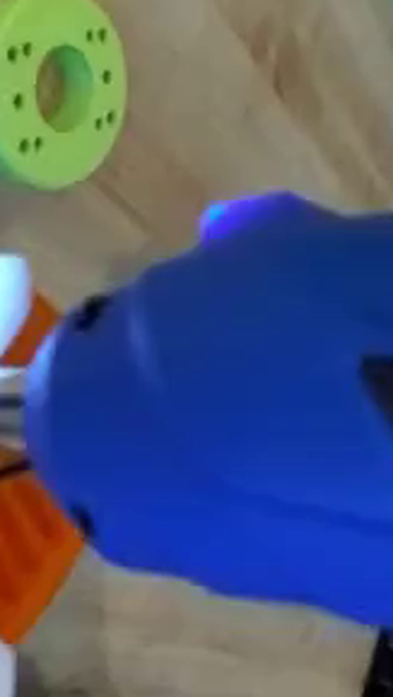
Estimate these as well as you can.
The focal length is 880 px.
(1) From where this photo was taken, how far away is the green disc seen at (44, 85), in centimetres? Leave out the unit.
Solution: 38.1
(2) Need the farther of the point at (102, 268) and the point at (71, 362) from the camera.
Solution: point at (102, 268)
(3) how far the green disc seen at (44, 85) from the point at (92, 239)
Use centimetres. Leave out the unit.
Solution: 8.6
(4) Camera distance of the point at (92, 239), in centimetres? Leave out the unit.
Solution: 43.7
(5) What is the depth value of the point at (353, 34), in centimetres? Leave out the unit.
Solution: 63.1
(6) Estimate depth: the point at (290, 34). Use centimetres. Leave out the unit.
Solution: 55.5
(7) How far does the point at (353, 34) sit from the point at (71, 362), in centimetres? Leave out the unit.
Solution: 59.7
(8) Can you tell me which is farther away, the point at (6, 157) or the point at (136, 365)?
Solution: point at (6, 157)
